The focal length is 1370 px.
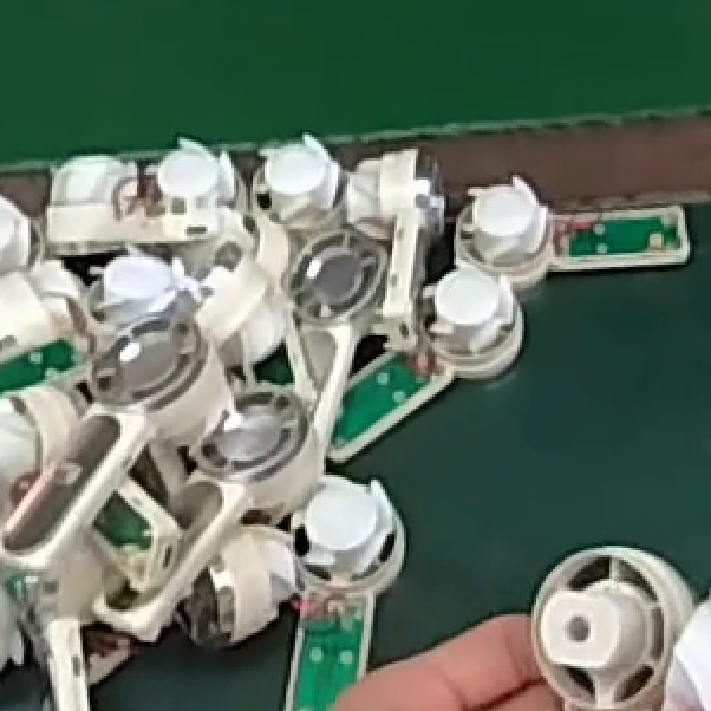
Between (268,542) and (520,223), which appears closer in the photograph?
(268,542)

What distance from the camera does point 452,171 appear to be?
23.01 inches

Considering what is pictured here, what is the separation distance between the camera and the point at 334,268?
0.523 meters

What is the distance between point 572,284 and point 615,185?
0.059m

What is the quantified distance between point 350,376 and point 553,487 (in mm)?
94

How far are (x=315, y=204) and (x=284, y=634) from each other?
16.9 cm

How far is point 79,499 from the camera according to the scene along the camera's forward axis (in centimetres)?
43.2

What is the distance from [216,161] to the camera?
0.549 metres

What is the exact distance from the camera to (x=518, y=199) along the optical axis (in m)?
0.528

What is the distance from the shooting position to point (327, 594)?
0.476m

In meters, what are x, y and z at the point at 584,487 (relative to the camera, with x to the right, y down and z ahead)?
(0.091, 0.052, 0.538)

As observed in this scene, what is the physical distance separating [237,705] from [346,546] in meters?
0.063

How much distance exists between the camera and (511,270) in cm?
53.4

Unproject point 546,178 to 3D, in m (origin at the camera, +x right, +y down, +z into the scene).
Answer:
(0.083, -0.077, 0.583)

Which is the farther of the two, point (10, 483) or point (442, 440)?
point (442, 440)

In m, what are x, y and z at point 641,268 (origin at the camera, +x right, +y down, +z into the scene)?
(0.115, -0.035, 0.541)

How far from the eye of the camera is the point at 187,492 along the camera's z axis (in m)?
0.473

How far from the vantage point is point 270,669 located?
18.55 inches

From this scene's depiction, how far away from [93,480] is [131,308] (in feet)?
0.296

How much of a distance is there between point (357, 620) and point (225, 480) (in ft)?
0.215

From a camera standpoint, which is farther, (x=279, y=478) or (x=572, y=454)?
(x=572, y=454)
